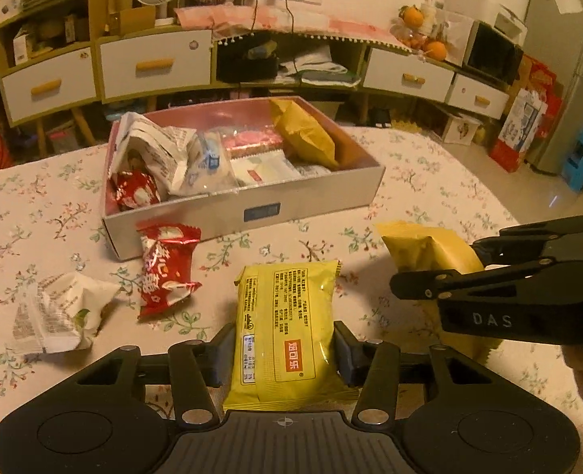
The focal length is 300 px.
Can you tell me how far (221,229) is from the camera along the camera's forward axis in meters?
0.243

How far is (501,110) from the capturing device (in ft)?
4.109

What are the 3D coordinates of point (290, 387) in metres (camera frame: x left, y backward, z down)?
(0.000, -0.119, 0.065)

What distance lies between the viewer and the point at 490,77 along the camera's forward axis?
1.121 meters

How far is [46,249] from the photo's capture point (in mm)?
216

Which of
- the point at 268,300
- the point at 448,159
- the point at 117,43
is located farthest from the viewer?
the point at 117,43

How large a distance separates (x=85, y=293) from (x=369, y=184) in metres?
0.258

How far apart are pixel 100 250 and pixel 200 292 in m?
0.106

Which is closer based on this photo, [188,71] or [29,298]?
[29,298]

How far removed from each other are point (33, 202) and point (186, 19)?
807 mm

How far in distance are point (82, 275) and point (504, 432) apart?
218 millimetres

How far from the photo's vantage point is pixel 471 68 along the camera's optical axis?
1060 mm

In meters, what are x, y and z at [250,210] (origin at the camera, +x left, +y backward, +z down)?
(0.033, -0.242, -0.022)

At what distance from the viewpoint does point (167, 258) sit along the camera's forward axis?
19.2cm

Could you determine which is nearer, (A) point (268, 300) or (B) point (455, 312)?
(B) point (455, 312)

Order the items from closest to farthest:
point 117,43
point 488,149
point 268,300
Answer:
point 268,300
point 117,43
point 488,149

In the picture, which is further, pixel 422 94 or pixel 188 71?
pixel 422 94

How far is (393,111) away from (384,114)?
1.179 feet

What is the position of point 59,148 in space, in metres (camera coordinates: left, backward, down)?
(0.882, -0.864, -0.357)

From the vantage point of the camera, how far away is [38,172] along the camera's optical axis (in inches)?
11.49

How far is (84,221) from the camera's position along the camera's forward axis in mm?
247

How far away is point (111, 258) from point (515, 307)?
27.4cm

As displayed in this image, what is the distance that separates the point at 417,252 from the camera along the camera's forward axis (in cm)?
18.2
